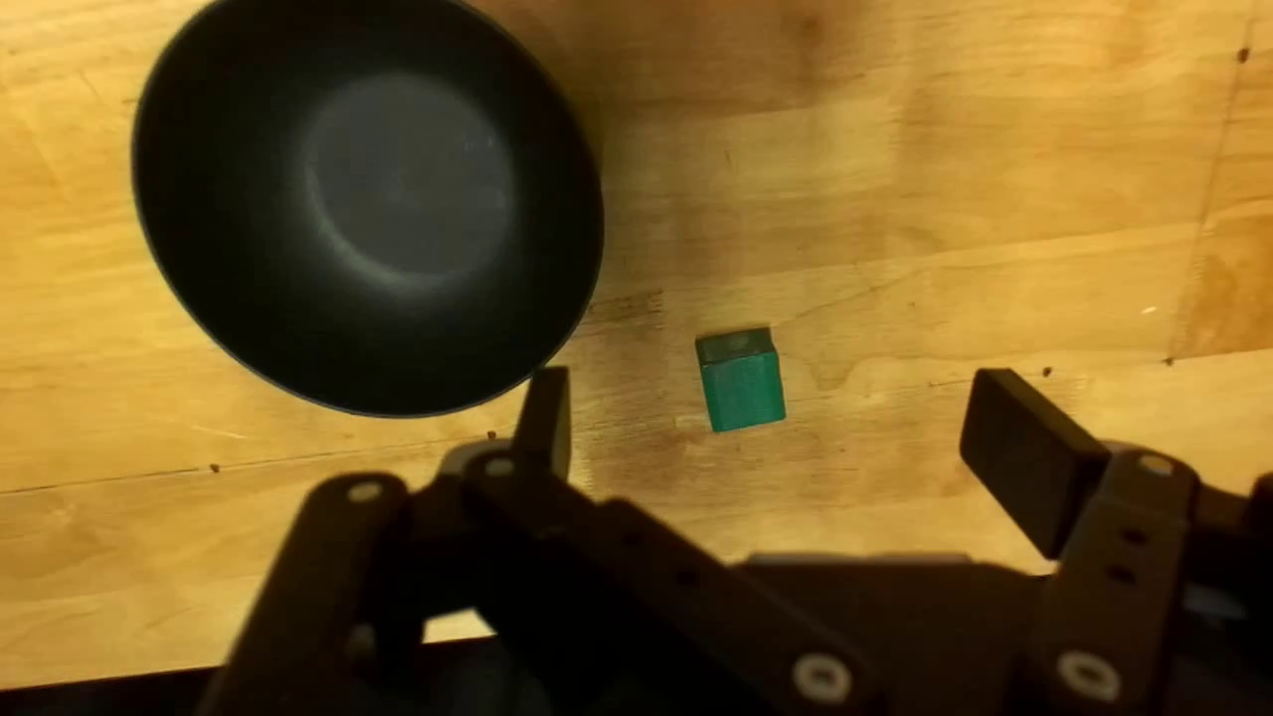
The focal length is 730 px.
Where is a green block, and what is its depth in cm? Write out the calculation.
Pixel: (742, 390)
Endpoints: (733, 331), (750, 427)
Apparent size = √((750 − 733)² + (427 − 331)²) = 97 px
Real size ≈ 4.9 cm
Distance from the camera = focal length × real size ÷ apparent size = 730 × 4.9 ÷ 97 = 36.9 cm
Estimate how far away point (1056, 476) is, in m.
0.129
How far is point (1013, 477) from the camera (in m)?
0.142
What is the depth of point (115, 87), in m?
0.320
